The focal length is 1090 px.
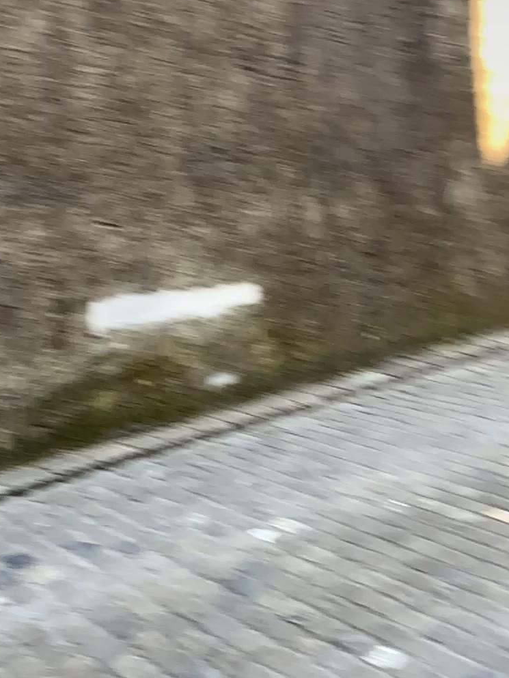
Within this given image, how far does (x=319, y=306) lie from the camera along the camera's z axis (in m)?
4.97

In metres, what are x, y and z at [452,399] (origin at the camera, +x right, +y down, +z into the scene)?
(0.87, 0.27, 4.88)

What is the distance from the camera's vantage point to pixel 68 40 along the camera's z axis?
3.77m

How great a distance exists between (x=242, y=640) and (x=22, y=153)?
1.84 meters

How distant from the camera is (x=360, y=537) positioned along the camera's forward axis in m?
3.34

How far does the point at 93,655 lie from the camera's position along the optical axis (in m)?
2.57

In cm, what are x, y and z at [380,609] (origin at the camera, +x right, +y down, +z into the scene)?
(33, 71, 288)

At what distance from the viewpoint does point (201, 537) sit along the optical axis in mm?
3291

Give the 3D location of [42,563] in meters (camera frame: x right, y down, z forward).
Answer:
(-0.60, 0.64, 3.05)

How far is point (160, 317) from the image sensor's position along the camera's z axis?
4196 mm

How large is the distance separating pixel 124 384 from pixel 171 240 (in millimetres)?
590

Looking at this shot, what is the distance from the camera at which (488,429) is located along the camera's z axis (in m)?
4.44

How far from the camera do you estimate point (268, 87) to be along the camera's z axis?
4593mm

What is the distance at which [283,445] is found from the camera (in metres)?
4.21
